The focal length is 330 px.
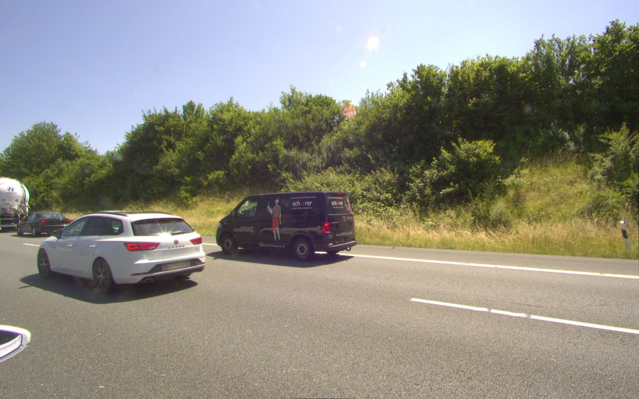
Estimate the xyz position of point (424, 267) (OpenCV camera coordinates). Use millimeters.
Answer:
(2651, 1501, 8290)

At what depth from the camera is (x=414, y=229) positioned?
14.8m

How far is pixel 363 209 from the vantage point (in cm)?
1856

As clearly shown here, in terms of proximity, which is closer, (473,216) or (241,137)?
(473,216)

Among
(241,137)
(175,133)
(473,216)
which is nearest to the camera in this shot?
(473,216)

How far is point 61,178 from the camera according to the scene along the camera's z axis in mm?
49441

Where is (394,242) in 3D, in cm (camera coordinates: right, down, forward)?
(303, 144, 1328)

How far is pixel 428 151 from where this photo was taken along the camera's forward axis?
2228cm

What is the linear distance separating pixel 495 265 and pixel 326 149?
19.3m

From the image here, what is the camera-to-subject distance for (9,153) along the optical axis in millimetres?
55608

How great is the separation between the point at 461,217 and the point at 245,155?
2008 cm

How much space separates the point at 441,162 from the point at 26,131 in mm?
72219

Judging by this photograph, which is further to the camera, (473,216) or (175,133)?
(175,133)

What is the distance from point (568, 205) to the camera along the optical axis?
14547 millimetres

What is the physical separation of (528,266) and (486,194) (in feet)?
33.8

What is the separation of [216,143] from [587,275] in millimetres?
31148

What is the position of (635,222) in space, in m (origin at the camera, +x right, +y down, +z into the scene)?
(11.48, 0.59, 11.90)

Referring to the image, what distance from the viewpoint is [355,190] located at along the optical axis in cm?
1946

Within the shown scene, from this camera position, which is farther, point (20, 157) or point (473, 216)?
point (20, 157)

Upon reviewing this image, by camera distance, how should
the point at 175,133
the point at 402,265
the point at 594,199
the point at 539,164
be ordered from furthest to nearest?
1. the point at 175,133
2. the point at 539,164
3. the point at 594,199
4. the point at 402,265

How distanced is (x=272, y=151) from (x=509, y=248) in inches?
831

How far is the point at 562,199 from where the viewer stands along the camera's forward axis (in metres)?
15.0

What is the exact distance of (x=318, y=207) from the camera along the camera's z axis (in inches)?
355
